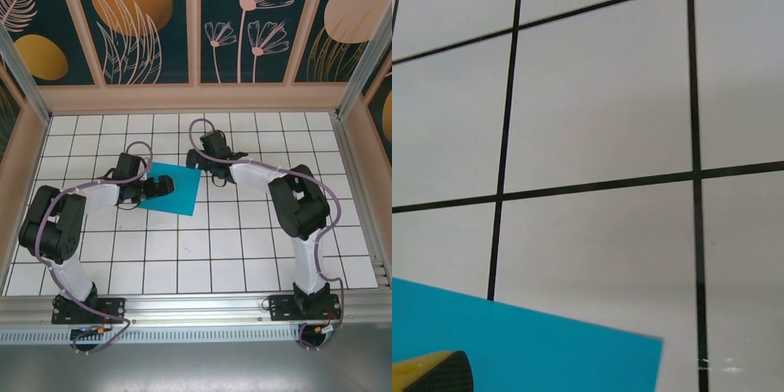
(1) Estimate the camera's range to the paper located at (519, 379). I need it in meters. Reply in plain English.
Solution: 0.162 meters, roughly.
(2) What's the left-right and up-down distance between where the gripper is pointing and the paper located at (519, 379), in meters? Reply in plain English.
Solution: Go 0.055 meters left and 0.058 meters down.
